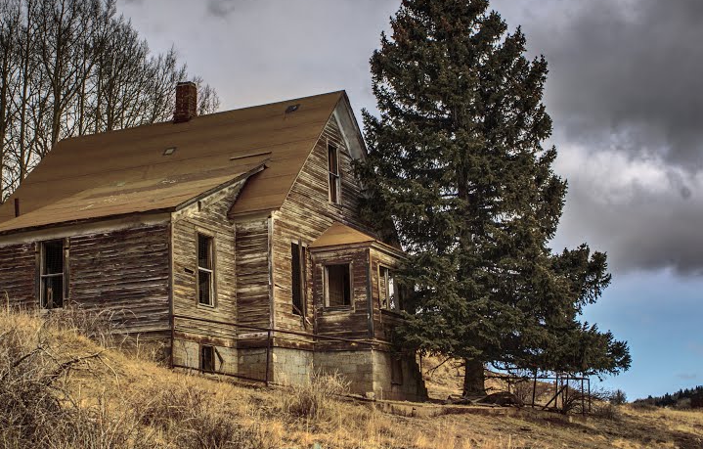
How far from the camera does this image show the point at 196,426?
12.1 meters

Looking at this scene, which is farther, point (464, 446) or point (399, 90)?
point (399, 90)

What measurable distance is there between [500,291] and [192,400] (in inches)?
579

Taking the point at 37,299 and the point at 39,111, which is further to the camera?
the point at 39,111

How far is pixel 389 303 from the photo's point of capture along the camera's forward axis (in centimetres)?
2701

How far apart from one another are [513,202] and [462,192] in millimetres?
1586

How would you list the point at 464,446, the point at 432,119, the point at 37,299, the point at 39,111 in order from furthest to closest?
the point at 39,111 → the point at 432,119 → the point at 37,299 → the point at 464,446

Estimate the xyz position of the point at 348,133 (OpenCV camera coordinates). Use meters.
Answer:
(-0.10, -2.91, 30.64)

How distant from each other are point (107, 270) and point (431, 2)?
12.9 m

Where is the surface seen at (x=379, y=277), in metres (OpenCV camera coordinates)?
(0.78, 1.46, 26.66)

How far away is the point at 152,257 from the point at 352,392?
21.1ft

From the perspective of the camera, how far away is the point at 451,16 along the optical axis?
28.9 meters

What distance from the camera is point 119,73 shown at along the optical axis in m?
40.0

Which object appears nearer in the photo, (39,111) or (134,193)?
(134,193)

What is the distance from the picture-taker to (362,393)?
25.1 metres

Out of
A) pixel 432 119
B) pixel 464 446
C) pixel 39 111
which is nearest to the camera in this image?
pixel 464 446

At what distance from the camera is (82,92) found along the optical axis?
38023 millimetres

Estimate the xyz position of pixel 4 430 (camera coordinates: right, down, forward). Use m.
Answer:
(-3.63, 2.16, 9.92)

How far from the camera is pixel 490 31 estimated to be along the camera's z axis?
28.6 meters

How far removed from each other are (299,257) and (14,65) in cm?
1606

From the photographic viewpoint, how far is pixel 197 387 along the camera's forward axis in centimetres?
1685

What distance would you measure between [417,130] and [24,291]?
1162 cm

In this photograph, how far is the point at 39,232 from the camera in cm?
2406
